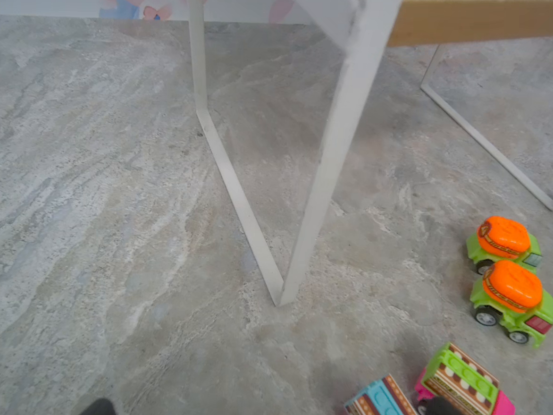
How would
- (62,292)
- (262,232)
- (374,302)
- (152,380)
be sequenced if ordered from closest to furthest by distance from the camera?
1. (152,380)
2. (62,292)
3. (374,302)
4. (262,232)

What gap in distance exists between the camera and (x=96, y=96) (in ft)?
1.018

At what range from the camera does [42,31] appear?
1.206 ft

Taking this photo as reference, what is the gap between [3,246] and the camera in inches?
7.92

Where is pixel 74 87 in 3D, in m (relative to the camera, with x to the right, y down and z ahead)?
(-0.197, -0.108, 0.315)

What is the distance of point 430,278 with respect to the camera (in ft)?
0.776

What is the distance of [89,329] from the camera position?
0.178m

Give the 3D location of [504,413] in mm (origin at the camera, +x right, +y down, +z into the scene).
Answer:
(114, 97, 154)

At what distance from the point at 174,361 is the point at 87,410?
98 millimetres

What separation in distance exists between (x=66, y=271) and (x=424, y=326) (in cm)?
23.6

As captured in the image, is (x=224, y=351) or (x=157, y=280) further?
(x=157, y=280)

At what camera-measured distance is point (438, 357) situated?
6.60 inches

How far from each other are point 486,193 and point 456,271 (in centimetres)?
10.6

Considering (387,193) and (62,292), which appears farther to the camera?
(387,193)

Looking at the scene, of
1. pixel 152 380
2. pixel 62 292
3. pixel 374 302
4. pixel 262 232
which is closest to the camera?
pixel 152 380

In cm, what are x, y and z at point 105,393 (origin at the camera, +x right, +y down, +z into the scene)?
(-9.0, 9.1, 15.9)

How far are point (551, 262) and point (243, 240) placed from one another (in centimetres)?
25.5

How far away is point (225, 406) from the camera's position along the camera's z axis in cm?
16.3

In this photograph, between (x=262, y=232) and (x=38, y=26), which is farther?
(x=38, y=26)

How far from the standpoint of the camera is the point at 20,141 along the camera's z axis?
26.0cm

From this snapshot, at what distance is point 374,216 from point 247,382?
0.160m

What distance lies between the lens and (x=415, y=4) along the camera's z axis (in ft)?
0.292

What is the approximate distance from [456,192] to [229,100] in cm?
23.9
